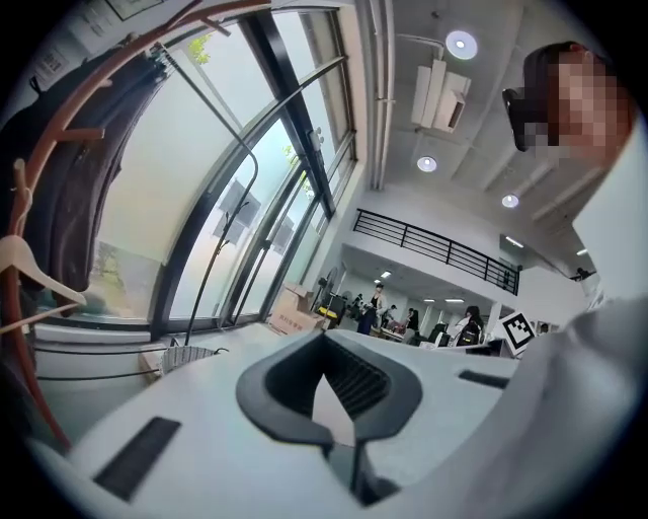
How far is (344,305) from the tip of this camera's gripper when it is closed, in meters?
3.252

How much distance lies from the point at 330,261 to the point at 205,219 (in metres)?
2.988

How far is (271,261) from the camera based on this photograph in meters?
2.071

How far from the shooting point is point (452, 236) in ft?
12.506

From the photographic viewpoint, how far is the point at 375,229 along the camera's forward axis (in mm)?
4435

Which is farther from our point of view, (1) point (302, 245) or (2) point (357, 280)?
(2) point (357, 280)

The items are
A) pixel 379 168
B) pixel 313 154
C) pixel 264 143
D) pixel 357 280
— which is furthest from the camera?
pixel 357 280

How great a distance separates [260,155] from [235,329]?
77.82 inches

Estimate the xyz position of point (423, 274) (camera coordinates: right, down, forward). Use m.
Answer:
(2.929, 0.606, 3.868)

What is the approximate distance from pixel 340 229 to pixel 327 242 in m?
0.566

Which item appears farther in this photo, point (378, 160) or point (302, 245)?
point (378, 160)

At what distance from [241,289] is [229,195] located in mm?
1039

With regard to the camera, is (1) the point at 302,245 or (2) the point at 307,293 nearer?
(2) the point at 307,293

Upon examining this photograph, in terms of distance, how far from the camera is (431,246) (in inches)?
152.82

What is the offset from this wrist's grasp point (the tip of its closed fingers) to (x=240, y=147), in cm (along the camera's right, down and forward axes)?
(-64.4, -88.4, 86.4)

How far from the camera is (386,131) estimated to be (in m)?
2.866

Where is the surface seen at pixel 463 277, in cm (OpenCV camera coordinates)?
(405.0, 69.2, 340.1)

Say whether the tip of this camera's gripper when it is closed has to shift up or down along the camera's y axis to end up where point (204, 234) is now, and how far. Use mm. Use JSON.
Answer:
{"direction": "up", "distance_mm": 202}

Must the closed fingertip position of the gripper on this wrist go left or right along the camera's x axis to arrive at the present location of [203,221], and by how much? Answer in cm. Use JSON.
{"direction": "left", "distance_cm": 89.7}

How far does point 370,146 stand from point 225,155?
12.343ft

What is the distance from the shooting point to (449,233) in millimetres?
3864

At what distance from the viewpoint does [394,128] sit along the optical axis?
3.487 m

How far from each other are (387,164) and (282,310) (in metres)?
5.734

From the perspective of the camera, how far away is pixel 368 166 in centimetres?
402.9

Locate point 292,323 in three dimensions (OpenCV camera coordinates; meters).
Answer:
(-0.426, 1.031, 2.077)

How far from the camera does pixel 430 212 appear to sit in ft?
13.753

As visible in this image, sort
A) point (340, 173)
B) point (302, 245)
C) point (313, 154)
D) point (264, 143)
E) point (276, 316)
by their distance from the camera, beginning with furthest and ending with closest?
point (340, 173) → point (302, 245) → point (276, 316) → point (313, 154) → point (264, 143)
